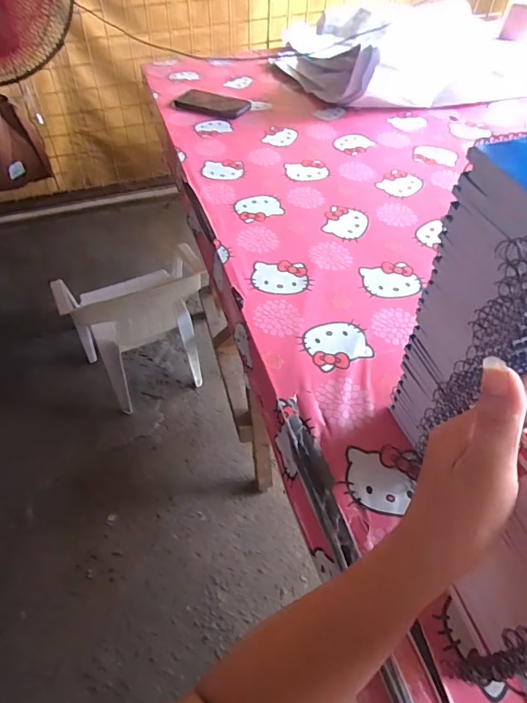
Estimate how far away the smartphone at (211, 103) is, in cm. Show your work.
Edge pixels: (176, 97), (246, 112)
Actual size parallel to the image plane ~ 15.7 cm
Size in the image = sqrt((246 - 176)**2 + (112 - 97)**2) = 72 px
Focal length ~ 440 px
Depth = focal length * actual size / size in the image = 440 * 15.7 / 72 = 95.9 cm
